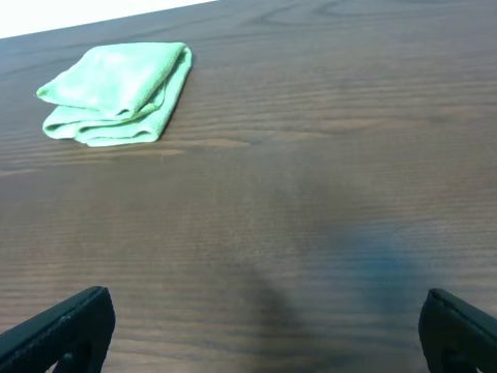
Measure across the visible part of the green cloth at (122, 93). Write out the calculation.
True span ≈ 14.8 cm
Endpoints: (44, 100), (180, 89)
Apparent span = √((180 − 44)² + (100 − 89)²) = 136 px
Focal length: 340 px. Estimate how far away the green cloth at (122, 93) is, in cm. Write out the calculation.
Distance from the camera = focal length × true span ÷ apparent span = 340 × 14.8 ÷ 136 = 37.0 cm
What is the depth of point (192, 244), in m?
0.25
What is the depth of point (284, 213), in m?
0.26
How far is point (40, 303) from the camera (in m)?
0.24
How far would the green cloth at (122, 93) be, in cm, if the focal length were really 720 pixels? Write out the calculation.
Distance from the camera = focal length × true span ÷ apparent span = 720 × 14.8 ÷ 136 = 78.4 cm
